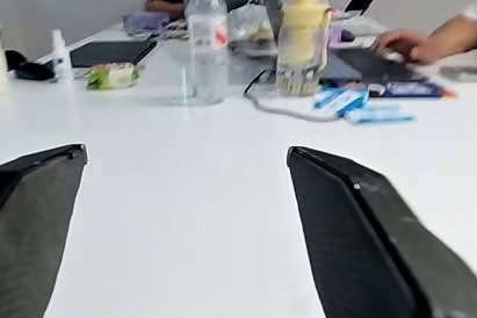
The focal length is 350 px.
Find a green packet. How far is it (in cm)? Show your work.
Position in the image: (114, 74)
Endpoints: (86, 76), (138, 76)
Span in the image = 138 − 86 = 52 px
Real span ≈ 11.1 cm
Distance from the camera = focal length × real span / span in the image = 350 × 11.1 / 52 = 74.7 cm
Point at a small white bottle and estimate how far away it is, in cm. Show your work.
Position in the image: (207, 11)
Endpoints: (190, 36), (227, 34)
Span in the image = √((227 − 190)² + (36 − 34)²) = 37 px
Real span ≈ 6.4 cm
Distance from the camera = focal length × real span / span in the image = 350 × 6.4 / 37 = 60.5 cm
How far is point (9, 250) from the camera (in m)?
0.06
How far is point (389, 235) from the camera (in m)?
0.06
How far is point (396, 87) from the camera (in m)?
0.67
